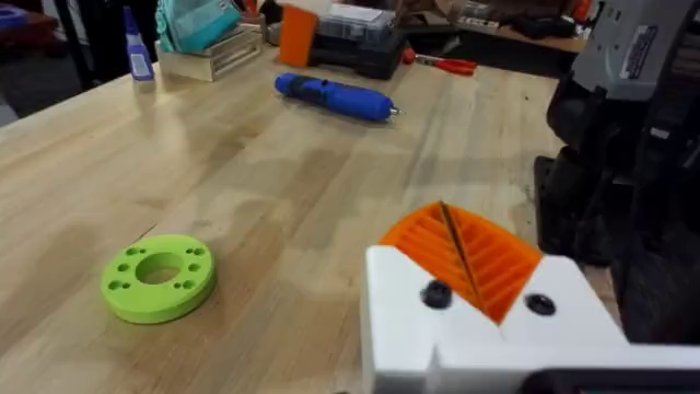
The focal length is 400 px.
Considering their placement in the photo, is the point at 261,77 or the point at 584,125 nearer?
the point at 584,125

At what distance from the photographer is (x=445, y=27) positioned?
109.8cm

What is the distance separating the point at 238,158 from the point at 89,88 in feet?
8.25

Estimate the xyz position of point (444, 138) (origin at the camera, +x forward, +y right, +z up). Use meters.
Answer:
(0.615, 0.151, 0.097)

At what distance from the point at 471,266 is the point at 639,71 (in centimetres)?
33.8

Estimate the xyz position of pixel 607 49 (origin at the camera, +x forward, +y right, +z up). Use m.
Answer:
(0.361, 0.237, 0.137)

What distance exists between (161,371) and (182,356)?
0.055 ft

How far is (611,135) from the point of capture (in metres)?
0.38

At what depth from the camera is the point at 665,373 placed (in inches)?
3.30

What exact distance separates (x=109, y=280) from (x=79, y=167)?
0.751ft

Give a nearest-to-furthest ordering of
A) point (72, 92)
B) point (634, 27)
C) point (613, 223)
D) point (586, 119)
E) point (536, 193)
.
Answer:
point (634, 27)
point (586, 119)
point (613, 223)
point (536, 193)
point (72, 92)

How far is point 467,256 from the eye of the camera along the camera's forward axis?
13.2 centimetres

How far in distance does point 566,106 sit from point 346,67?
0.48 m

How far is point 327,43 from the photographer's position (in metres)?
0.79

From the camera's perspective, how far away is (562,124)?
0.42 m

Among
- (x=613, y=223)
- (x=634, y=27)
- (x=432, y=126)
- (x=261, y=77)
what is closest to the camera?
(x=634, y=27)

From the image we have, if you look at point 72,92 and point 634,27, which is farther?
point 72,92

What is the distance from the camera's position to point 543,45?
1.22 meters

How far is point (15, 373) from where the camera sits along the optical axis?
0.28m

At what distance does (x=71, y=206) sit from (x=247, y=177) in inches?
7.36

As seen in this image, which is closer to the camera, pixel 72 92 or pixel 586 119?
pixel 586 119

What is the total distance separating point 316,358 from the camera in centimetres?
30.8

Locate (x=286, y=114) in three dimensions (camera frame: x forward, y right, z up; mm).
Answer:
(635, -97, 138)
